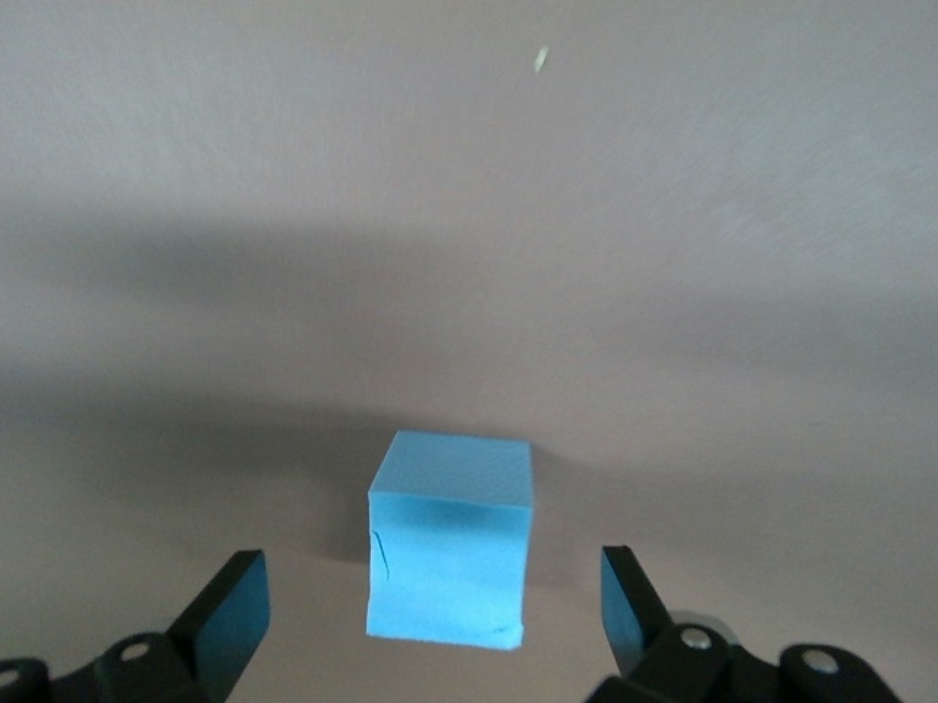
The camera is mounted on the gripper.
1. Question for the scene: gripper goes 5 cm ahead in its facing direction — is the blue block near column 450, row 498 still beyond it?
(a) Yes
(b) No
(b) No
